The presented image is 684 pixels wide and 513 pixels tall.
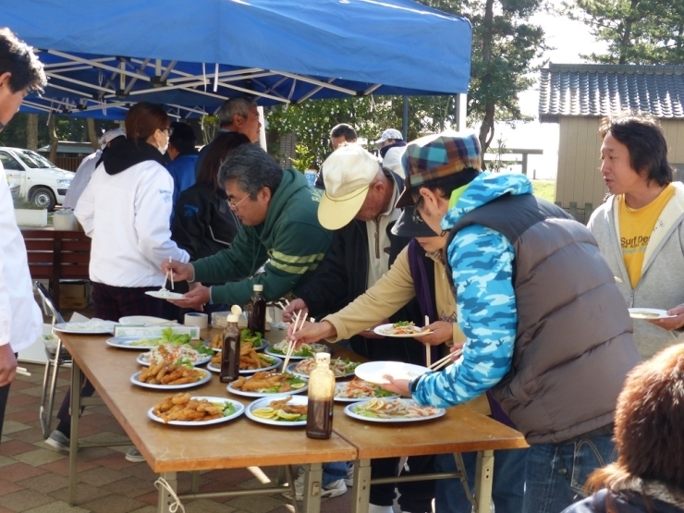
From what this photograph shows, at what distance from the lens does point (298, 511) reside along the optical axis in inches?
100

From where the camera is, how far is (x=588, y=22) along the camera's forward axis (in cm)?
2655

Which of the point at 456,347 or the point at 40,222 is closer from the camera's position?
the point at 456,347

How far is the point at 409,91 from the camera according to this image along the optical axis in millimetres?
5289

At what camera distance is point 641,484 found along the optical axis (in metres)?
1.22

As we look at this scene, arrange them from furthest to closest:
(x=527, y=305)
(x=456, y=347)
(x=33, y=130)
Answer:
(x=33, y=130), (x=456, y=347), (x=527, y=305)

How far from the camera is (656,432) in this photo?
1198 millimetres

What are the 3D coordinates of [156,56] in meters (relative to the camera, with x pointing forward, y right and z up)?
(3.72, -0.86, 0.92)

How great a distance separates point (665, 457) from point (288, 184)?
267 cm

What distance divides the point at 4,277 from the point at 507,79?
22108 millimetres

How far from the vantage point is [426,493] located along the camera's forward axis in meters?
3.45

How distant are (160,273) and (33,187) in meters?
18.0

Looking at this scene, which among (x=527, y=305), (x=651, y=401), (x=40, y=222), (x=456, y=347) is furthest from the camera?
(x=40, y=222)

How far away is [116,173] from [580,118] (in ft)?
51.8

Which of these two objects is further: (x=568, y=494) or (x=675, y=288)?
(x=675, y=288)

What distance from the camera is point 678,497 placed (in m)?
1.19

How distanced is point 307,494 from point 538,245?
90 centimetres

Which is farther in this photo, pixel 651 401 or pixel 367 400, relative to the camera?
pixel 367 400

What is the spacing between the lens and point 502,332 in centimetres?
198

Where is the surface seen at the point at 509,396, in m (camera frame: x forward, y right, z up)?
(2.08, 0.43, -0.36)

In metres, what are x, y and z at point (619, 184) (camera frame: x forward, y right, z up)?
(3.17, 1.10, 0.28)

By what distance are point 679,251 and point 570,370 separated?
52.4 inches

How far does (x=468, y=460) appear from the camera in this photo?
296 cm
